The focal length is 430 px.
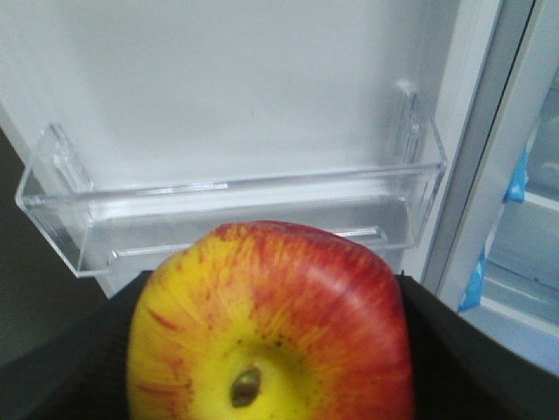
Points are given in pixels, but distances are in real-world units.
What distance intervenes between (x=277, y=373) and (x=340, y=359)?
1.5cm

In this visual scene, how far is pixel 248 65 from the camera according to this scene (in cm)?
28.0

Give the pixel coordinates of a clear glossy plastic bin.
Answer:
(227,215)

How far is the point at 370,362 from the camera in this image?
83mm

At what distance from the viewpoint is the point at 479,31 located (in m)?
0.254

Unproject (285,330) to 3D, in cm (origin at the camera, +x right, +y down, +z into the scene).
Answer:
(0.1, 2.6, 8.5)

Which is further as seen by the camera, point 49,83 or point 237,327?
point 49,83

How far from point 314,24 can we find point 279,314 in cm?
22.2

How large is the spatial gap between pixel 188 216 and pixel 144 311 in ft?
0.911

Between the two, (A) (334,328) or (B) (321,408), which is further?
(A) (334,328)

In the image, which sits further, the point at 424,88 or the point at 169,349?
the point at 424,88

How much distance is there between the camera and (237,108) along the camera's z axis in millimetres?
301

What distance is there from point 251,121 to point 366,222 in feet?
0.457

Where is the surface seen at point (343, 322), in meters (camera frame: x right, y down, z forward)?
(0.012, 0.025, 0.085)

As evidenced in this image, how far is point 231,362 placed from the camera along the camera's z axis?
2.89 inches

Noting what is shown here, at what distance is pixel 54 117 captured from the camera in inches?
11.85

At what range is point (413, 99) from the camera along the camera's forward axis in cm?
30.4

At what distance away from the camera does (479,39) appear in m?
0.258

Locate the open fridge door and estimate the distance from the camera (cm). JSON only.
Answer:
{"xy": [261, 88], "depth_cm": 29.2}

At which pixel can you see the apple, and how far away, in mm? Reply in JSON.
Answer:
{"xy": [270, 324], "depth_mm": 85}
